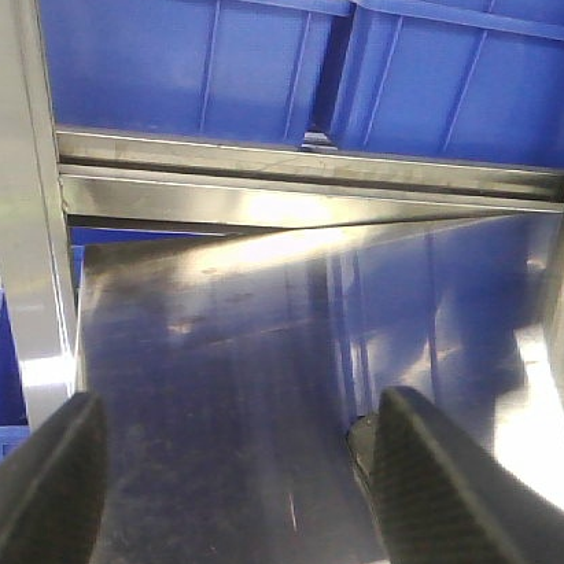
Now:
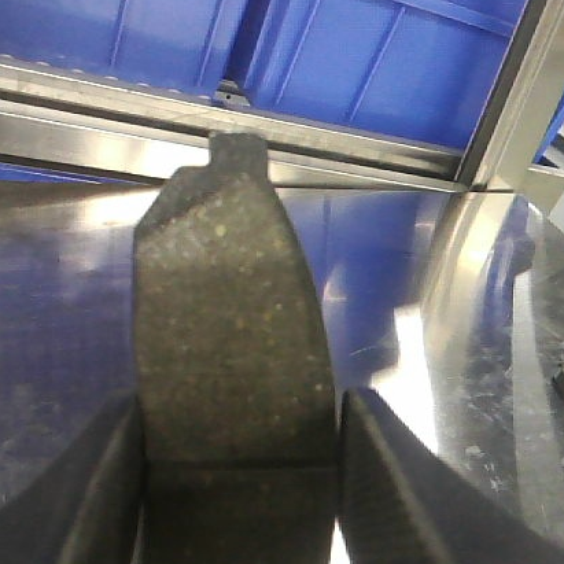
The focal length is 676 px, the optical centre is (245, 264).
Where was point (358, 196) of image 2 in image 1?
[462, 225]
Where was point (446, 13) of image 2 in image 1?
[532, 31]
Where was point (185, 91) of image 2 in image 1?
[273, 141]
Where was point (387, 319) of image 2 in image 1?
[507, 341]
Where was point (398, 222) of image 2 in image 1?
[509, 247]
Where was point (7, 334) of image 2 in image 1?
[118, 378]
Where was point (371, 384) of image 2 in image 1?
[494, 408]
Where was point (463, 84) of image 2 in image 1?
[560, 102]
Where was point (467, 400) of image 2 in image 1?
out of view
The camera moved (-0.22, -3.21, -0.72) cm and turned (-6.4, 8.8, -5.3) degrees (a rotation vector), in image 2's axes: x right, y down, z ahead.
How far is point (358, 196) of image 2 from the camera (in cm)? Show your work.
Same point in image 1: (462, 225)
Lens distortion: small
With the camera's turn undone = (462, 225) rotated by (6.4, -8.8, 5.3) degrees = (360, 166)
Shift in y = 166 - 196 = -30 px
Pixels from centre = 166 - 264 = -98 px
Depth = (focal length * move down - pixels from centre * move ahead) / shift = (676 * (-3.21) - (-98) * (-0.72)) / (-30) = (-2169.96 - 70.56) / (-30) = -2240.52 / (-30) = 74.7 cm
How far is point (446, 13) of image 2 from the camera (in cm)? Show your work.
Same point in image 1: (532, 31)
Lens distortion: small
With the camera's turn undone = (532, 31) rotated by (6.4, -8.8, 5.3) degrees = (449, -19)
Shift in y = -19 - 13 = -32 px
Pixels from centre = -19 - 264 = -283 px
Depth = (focal length * move down - pixels from centre * move ahead) / shift = (676 * (-3.21) - (-283) * (-0.72)) / (-32) = (-2169.96 - 203.76) / (-32) = -2373.72 / (-32) = 74.2 cm
